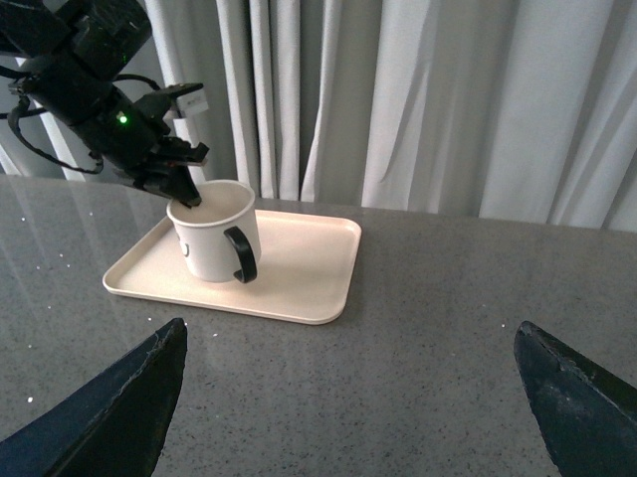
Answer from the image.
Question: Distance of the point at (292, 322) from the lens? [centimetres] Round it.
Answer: 44 cm

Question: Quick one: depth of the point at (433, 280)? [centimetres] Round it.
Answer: 50 cm

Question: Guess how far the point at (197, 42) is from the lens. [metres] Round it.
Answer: 0.60 m

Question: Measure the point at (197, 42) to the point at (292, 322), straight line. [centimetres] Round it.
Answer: 46 cm

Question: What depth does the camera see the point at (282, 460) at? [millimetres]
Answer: 311 mm

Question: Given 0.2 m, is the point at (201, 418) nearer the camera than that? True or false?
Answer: false

